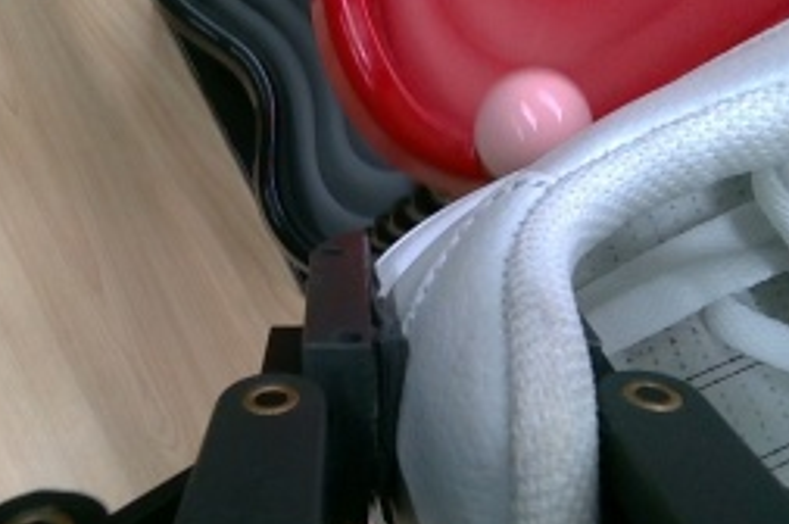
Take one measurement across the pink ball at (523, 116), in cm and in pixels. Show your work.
Physical span ≈ 2.9 cm
Opposite edges: (475, 145), (574, 86)
Span in the image = √((574 − 475)² + (145 − 86)²) = 115 px
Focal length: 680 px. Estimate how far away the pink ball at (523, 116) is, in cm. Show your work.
Distance = focal length × physical span ÷ span in the image = 680 × 2.9 ÷ 115 = 17.1 cm
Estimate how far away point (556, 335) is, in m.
0.074
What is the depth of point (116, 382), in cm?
46.1
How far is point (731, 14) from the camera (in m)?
0.189
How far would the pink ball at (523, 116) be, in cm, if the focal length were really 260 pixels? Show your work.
Distance = focal length × physical span ÷ span in the image = 260 × 2.9 ÷ 115 = 6.6 cm
